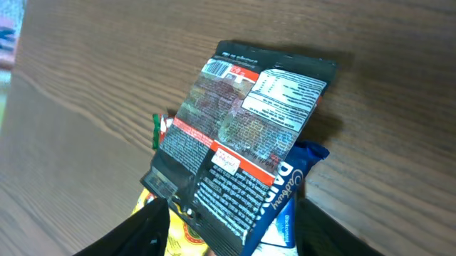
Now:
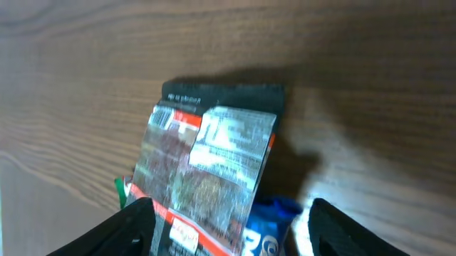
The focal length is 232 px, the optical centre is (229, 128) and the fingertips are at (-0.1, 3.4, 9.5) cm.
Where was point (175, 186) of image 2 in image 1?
[224, 123]
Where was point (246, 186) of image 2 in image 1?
[292, 129]
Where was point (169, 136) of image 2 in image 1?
[224, 84]
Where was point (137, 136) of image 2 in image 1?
[181, 82]
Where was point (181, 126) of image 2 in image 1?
[237, 77]
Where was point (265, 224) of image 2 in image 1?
[298, 160]
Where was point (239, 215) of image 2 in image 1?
[281, 149]
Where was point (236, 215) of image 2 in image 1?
[278, 150]
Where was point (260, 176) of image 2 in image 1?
[305, 123]
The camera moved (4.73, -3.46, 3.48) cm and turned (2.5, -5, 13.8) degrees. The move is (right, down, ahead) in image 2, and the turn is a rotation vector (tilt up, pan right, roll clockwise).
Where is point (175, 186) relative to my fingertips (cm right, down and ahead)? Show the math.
Same point in image 1: (224, 123)
Lens distortion: small
Corrected for the turn = (224, 123) rotated by (-2.5, 5, -13.8) degrees = (244, 132)
Shift in x = 244 - 175 = 69 px
Pixels from centre = 244 - 229 = 15 px
Depth = (focal length × move right - pixels from centre × move ahead) / shift = (232 × 4.73 - 15 × 3.48) / 69 = (1097.36 - 52.2) / 69 = 1045.16 / 69 = 15.1 cm
Right of the camera = (x - centre x) × depth / focal length = (175 - 229) × 15.1 / 232 = -3.5 cm
Down from the camera = (y - centre y) × depth / focal length = (186 - 128) × 15.1 / 232 = 3.8 cm
From the fingertips = (right, down, depth) - fingertips = (-3.5, 3.8, 15.1) - (-0.1, 3.4, 9.5) = (-3.4, 0.4, 5.6) cm
Between the fingers? no
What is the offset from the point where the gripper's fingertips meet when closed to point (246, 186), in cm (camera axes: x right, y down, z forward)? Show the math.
Same point in image 1: (292, 129)
Lens distortion: small
Corrected for the turn = (292, 129) rotated by (-2.5, 5, -13.8) degrees = (314, 121)
Shift in x = 314 - 246 = 68 px
Pixels from centre = 314 - 229 = 85 px
Depth = (focal length × move right - pixels from centre × move ahead) / shift = (232 × 4.73 - 85 × 3.48) / 68 = (1097.36 - 295.8) / 68 = 801.56 / 68 = 11.8 cm
Right of the camera = (x - centre x) × depth / focal length = (246 - 229) × 11.8 / 232 = 0.9 cm
Down from the camera = (y - centre y) × depth / focal length = (186 - 128) × 11.8 / 232 = 3.0 cm
From the fingertips = (right, down, depth) - fingertips = (0.9, 3.0, 11.8) - (-0.1, 3.4, 9.5) = (1.0, -0.4, 2.3) cm
Between the fingers? no
